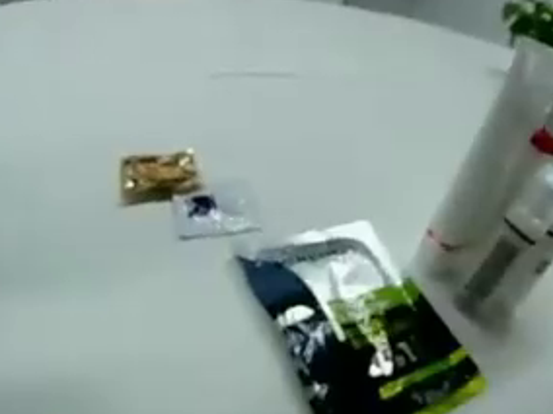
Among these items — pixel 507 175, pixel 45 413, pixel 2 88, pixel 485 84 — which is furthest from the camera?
pixel 485 84

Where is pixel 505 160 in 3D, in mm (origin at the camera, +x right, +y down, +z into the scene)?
(145, -33, 235)

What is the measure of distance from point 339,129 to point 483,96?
46.4 cm

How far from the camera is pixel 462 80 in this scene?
787 millimetres

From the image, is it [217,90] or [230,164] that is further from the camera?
[217,90]

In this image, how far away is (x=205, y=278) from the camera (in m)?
0.26

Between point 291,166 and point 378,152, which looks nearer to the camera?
point 291,166

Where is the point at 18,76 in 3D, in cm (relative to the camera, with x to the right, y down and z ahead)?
(-34.6, -18.2, 45.7)

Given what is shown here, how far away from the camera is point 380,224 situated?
1.117 feet

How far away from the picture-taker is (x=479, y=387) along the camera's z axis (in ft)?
0.73

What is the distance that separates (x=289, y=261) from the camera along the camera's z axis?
282 mm

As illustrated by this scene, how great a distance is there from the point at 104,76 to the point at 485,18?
2809 mm

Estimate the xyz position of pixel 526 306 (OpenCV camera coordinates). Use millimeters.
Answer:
(210, 80, 293)

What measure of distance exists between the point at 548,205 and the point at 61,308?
0.30 meters

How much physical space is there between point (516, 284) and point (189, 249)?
0.777 ft

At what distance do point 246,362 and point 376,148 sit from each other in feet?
0.98

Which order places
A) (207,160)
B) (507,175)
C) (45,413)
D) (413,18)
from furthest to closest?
(413,18) → (207,160) → (507,175) → (45,413)

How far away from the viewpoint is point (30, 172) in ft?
1.03

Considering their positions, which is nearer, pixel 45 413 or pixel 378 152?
pixel 45 413

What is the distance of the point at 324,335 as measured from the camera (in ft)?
0.78

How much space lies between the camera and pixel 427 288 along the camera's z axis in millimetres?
289

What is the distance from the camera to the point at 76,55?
531 millimetres

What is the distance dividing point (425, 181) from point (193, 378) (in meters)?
0.31
